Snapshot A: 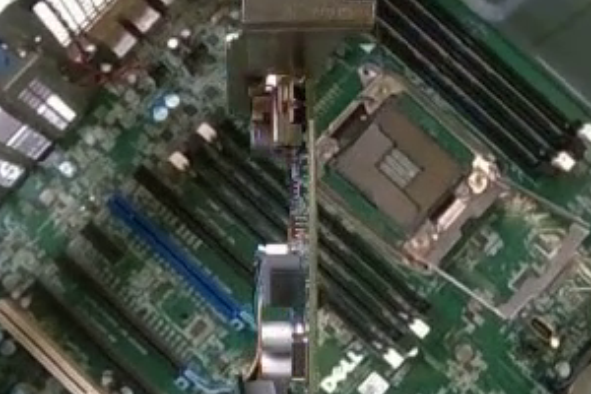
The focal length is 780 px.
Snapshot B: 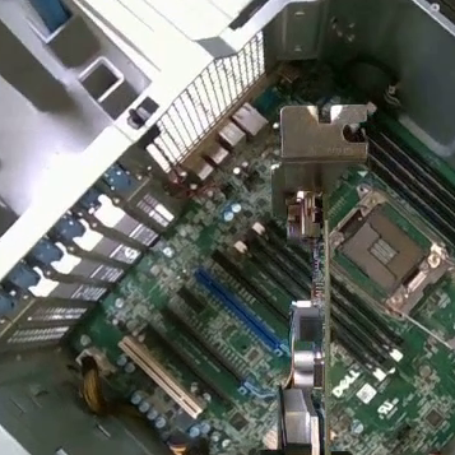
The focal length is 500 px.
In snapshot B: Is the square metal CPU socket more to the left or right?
Right.

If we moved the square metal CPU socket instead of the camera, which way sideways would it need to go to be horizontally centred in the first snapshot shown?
Left.

